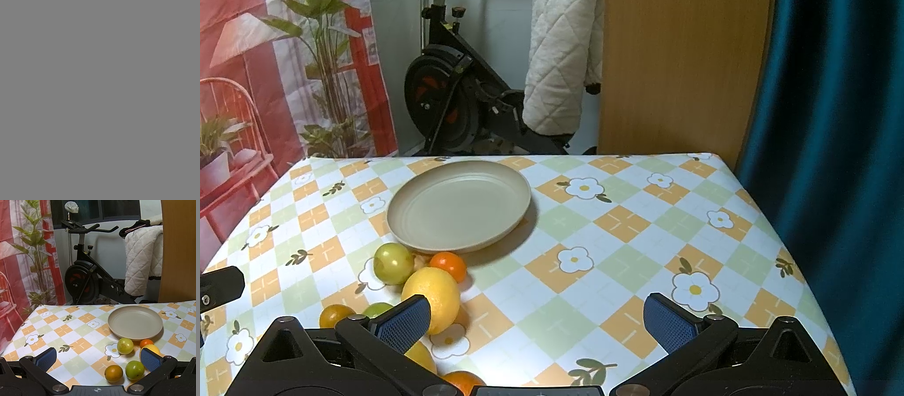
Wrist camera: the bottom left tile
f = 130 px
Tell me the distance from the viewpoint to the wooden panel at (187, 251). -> 19.7 inches
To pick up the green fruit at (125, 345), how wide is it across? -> 1.8 inches
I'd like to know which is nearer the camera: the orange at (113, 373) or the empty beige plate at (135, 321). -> the orange
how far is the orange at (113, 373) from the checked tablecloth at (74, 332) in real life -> 9.2 inches
